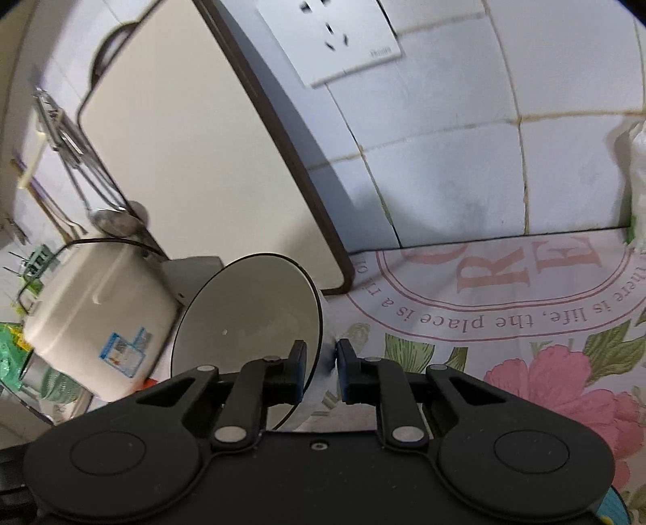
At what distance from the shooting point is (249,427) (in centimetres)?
6.0

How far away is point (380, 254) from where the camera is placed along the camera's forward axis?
0.338 metres

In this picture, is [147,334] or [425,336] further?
[147,334]

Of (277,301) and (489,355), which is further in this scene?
(489,355)

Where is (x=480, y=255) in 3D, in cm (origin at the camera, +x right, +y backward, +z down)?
(16.6, -27.7, -2.6)

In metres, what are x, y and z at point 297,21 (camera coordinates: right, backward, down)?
(-0.017, -0.168, -0.201)

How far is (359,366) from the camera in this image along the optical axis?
10.4cm

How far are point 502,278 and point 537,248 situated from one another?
0.187 feet

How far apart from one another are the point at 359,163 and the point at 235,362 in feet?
0.685

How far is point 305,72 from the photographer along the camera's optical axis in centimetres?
20.5

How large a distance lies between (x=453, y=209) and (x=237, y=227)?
231mm

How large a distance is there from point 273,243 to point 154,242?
8.53 inches

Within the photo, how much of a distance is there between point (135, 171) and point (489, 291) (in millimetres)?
418

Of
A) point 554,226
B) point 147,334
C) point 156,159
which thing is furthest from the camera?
point 147,334

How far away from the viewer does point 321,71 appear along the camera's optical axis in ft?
0.663

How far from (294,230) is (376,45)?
0.190m

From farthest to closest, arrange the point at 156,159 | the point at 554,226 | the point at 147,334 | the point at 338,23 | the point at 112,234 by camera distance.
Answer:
the point at 147,334
the point at 112,234
the point at 156,159
the point at 554,226
the point at 338,23

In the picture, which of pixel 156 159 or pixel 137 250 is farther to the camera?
pixel 137 250

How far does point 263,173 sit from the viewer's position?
0.260m

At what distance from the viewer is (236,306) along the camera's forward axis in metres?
0.192

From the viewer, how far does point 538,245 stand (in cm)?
24.7

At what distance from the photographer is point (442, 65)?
0.571 ft

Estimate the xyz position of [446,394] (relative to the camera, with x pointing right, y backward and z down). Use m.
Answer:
(0.035, -0.073, 0.031)
